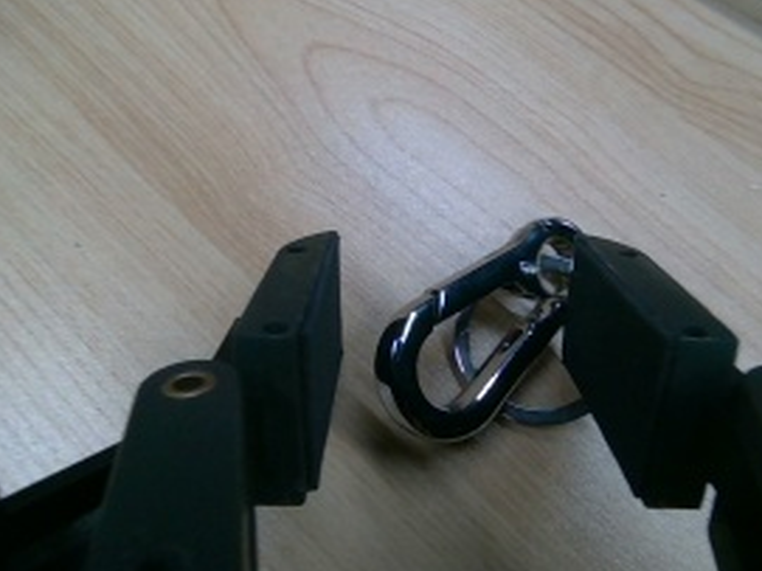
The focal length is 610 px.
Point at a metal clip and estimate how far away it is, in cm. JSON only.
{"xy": [527, 268], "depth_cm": 9.3}
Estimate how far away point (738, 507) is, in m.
0.062
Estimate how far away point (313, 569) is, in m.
0.095
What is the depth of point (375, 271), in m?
0.116
